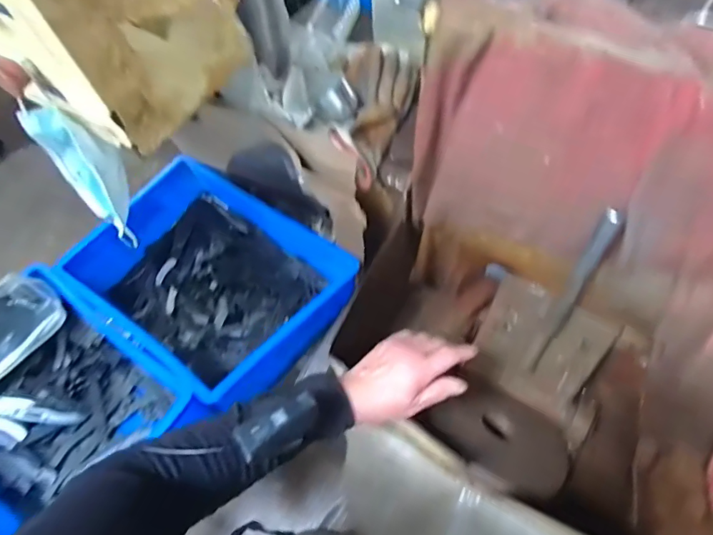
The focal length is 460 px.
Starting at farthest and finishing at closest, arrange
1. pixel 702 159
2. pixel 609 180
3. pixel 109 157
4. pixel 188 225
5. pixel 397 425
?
1. pixel 188 225
2. pixel 397 425
3. pixel 109 157
4. pixel 609 180
5. pixel 702 159

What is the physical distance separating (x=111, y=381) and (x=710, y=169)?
2.881 ft

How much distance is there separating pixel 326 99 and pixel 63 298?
55.5cm

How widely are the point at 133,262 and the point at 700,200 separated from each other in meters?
0.87

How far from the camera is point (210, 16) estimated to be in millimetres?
493

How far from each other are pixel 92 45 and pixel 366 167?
1.092 feet

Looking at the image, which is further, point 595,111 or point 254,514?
point 254,514

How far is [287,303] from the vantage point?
81.0 cm

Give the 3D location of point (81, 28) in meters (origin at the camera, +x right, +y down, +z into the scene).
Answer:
(-0.227, -0.198, 0.392)

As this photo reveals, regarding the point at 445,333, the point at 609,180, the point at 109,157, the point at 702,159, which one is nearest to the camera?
the point at 702,159

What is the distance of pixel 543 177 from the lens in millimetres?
485

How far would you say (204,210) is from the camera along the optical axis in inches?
34.96

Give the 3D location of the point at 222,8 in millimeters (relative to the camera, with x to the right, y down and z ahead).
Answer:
(-144, -279, 503)

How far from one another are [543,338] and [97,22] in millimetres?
579

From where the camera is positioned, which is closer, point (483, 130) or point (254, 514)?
point (483, 130)

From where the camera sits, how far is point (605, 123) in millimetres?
451

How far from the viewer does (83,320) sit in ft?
2.62

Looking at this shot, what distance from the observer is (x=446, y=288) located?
28.96 inches

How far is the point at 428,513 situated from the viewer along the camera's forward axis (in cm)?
61.1

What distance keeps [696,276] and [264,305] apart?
2.042 ft

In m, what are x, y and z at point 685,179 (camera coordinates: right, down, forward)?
(0.312, -0.084, 0.425)

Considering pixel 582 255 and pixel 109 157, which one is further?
pixel 109 157

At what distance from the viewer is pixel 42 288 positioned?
0.77 metres
